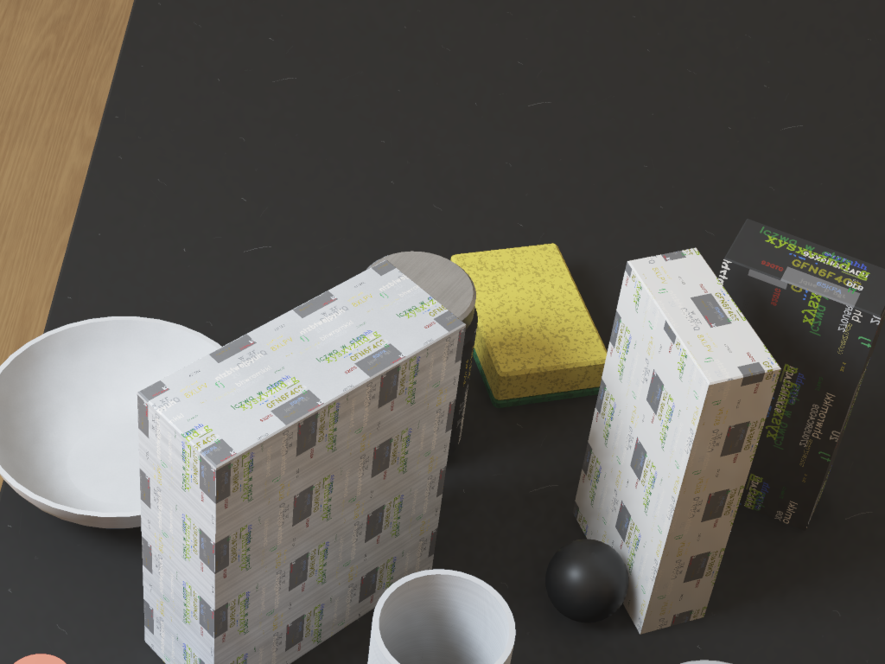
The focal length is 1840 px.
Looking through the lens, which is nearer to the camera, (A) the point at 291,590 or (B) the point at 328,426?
(B) the point at 328,426

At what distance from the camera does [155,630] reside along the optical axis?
95.4 centimetres

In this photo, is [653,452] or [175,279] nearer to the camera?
[653,452]

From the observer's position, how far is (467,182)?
4.181 ft

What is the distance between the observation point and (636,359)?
0.94 m

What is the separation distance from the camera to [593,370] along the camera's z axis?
1119mm

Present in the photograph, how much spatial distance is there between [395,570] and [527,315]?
0.22 m

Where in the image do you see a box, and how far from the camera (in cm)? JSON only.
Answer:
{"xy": [296, 472], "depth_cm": 86.3}

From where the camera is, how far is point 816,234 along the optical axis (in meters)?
1.27

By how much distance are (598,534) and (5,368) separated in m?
0.35

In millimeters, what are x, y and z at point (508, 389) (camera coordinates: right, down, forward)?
(40, 35, 1110)

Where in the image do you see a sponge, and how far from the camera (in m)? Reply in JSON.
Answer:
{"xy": [531, 327], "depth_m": 1.131}

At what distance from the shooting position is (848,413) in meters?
1.02

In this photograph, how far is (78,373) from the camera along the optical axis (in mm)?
1080

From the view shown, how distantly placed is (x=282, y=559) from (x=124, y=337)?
239 millimetres

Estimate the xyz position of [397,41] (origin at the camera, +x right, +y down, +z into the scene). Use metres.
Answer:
(-0.034, -0.219, 1.388)

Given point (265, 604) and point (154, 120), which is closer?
point (265, 604)

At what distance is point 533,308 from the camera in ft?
3.75

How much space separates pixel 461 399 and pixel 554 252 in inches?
6.71
